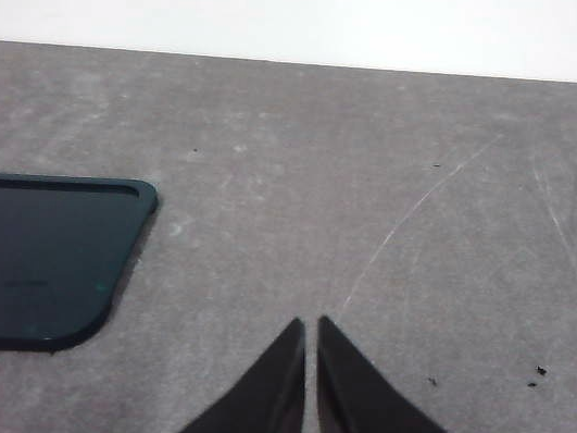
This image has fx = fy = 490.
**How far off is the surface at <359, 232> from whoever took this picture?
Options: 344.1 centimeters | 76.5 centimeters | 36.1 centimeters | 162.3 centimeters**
36.1 centimeters

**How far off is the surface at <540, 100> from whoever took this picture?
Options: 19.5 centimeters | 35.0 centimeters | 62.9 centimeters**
62.9 centimeters

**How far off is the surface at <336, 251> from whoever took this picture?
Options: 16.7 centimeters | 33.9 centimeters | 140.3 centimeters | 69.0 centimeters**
33.9 centimeters

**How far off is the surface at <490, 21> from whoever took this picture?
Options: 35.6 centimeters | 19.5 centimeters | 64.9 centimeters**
64.9 centimeters

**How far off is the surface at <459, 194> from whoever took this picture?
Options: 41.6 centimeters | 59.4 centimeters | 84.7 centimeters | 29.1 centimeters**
41.6 centimeters

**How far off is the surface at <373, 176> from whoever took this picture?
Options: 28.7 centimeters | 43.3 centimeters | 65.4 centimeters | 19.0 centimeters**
43.3 centimeters

